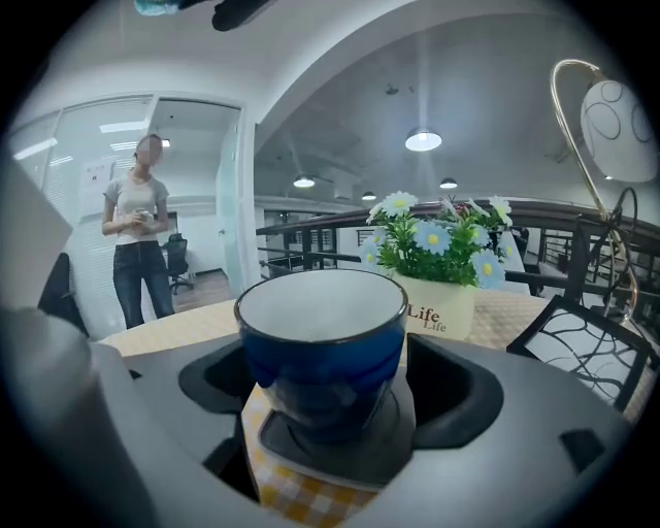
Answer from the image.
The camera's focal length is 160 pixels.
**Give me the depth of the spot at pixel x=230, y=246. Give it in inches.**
Maybe 64.8 in.

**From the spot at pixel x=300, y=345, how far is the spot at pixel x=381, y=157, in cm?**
Close to 462.2 cm.

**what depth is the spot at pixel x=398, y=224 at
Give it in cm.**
15.2 cm.

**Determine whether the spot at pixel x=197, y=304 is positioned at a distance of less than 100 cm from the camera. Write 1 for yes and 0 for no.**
0

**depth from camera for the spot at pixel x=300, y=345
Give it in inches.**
That's 2.5 in.

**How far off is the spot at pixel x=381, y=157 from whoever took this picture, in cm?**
Estimated at 352.1 cm.

